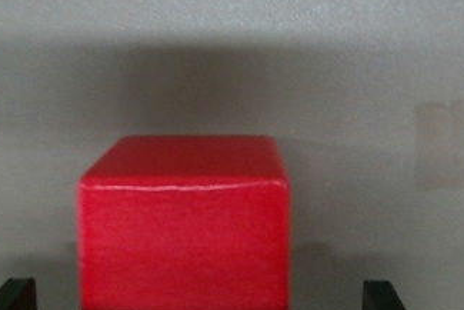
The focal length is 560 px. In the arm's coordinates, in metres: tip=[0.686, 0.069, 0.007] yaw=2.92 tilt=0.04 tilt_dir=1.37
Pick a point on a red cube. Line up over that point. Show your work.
Red cube: at (184, 249)
Where the gripper would land: (201, 292)
Offset right in the picture ≈ -0.002 m
Offset up in the picture ≈ 0.026 m
Picture right, in the arm's axes = (cos(yaw), sin(yaw)) = (cos(2.92), sin(2.92)) = (-0.976, 0.220)
Picture up, in the arm's axes = (-sin(yaw), cos(yaw)) = (-0.220, -0.976)
Move = offset right × picture right + offset up × picture up = -0.002 × (-0.976, 0.220) + 0.026 × (-0.220, -0.976) = (-0.004, -0.026) m
Goal = tip + move = (0.686, 0.069) + (-0.004, -0.026) = (0.682, 0.043) m
Length of the move = √((-0.004)² + (-0.026)²) = 0.026 m
Already lined up (within 0.02 m)? 0.026 ≥ 0.02, so no
